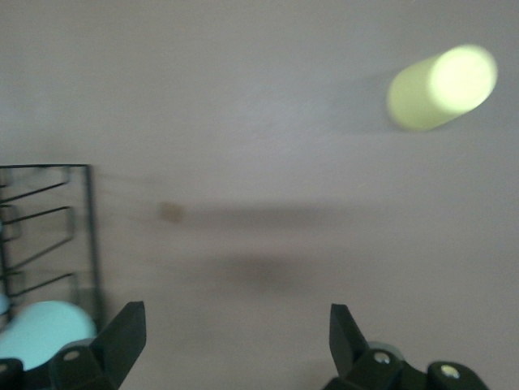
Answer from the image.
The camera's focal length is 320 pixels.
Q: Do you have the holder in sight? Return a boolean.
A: True
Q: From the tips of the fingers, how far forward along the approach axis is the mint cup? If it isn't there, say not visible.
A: 145 mm.
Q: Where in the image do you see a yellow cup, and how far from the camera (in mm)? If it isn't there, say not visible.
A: 442,87, 279 mm
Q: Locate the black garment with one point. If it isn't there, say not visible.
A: not visible
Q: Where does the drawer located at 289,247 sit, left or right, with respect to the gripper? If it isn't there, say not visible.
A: not visible
